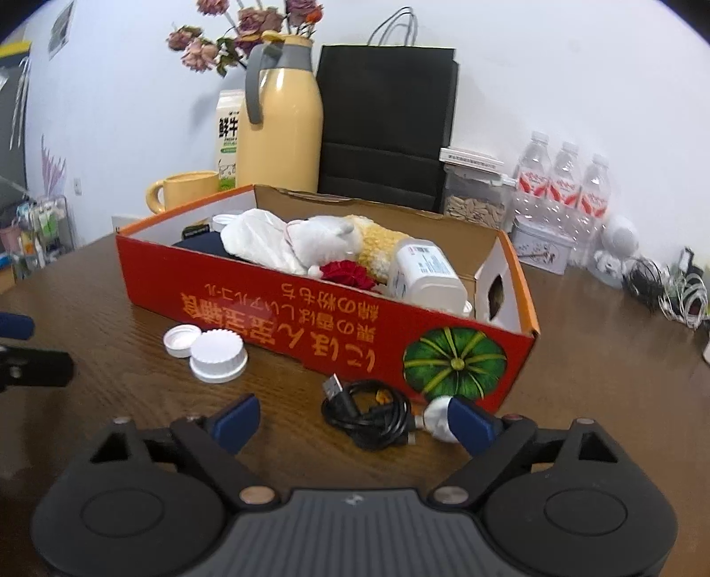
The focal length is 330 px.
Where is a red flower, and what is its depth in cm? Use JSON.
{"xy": [349, 273], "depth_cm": 24.8}
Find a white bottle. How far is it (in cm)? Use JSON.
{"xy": [533, 165], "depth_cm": 48.8}
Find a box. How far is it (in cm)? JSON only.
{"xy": [353, 333], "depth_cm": 19.1}
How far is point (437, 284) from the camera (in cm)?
21.4
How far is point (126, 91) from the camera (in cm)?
73.8
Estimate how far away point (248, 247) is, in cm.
24.4
